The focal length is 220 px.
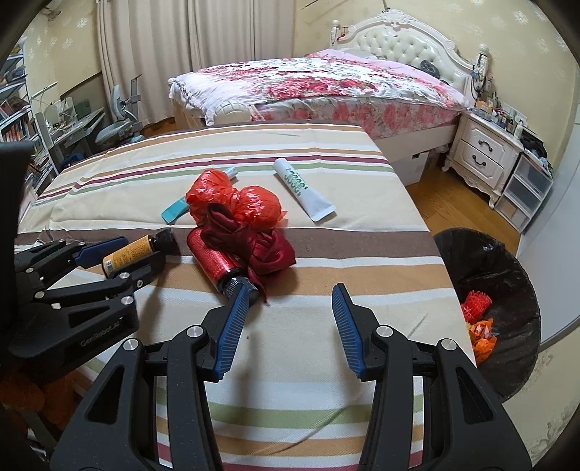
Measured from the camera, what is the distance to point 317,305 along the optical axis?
5.50 inches

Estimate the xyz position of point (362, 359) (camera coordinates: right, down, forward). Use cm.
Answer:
(2.5, 4.4, 6.6)

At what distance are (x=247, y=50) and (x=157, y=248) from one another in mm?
3015

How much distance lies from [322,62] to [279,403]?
195.7 cm

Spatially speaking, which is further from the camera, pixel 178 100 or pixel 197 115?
pixel 178 100

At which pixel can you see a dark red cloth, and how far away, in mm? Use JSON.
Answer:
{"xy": [272, 250], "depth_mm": 143}

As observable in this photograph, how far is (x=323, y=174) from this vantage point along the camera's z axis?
0.24 metres

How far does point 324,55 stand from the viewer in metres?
1.75

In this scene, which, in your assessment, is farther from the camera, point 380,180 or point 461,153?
point 461,153

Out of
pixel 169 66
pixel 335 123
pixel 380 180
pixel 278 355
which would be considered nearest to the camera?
pixel 278 355

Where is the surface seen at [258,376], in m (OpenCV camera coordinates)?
(-0.019, 0.083, 0.109)

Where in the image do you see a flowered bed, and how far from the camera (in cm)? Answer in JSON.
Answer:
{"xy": [326, 83], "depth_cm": 62.3}

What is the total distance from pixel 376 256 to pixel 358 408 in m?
0.11

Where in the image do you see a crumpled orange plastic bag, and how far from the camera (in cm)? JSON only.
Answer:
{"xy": [236, 203], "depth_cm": 16.0}

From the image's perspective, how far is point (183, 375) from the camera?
52 mm

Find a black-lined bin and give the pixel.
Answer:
(508, 290)

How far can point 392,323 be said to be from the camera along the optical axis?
127 millimetres

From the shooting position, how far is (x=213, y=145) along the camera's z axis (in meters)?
0.30

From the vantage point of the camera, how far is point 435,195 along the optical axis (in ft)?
4.01

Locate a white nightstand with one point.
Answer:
[482, 152]

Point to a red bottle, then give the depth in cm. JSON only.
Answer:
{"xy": [212, 257], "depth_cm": 14.1}

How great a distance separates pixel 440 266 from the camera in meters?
0.15

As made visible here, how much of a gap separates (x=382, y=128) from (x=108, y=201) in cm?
93.5
